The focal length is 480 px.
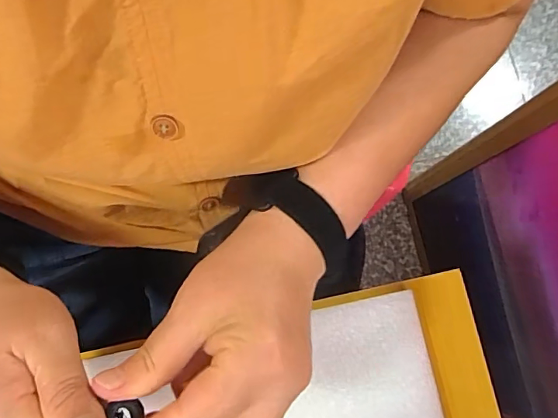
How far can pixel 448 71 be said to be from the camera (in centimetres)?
31.5

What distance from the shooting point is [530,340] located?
58.4 centimetres

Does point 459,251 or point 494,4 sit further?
point 459,251

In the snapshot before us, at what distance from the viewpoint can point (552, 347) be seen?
54.8cm

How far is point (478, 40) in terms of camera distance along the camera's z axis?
1.041 ft

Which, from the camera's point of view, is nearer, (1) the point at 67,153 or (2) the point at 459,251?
(1) the point at 67,153

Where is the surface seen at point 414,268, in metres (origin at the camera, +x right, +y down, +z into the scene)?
(0.228, 0.105, 0.846)

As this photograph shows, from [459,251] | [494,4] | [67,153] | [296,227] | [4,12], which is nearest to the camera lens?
[4,12]

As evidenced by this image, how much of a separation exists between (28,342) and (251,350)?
4.14 inches

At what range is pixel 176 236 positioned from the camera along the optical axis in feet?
1.171

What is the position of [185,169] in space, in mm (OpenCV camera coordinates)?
(-51, -21, 255)

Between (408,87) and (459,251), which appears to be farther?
(459,251)

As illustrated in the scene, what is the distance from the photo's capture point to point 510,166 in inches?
22.06

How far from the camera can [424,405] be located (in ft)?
1.094

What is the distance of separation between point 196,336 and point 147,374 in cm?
2.9

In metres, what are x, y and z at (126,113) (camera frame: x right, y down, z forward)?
(-0.074, -0.045, 0.226)

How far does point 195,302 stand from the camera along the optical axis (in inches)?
9.07

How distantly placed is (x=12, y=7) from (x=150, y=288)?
32.4 cm

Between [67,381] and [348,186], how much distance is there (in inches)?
7.17

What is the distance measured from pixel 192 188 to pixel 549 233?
396mm

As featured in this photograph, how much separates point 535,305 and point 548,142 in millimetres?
186

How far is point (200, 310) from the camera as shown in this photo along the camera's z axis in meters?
0.228

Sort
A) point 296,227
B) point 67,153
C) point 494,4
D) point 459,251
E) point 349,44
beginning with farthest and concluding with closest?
point 459,251, point 494,4, point 296,227, point 67,153, point 349,44
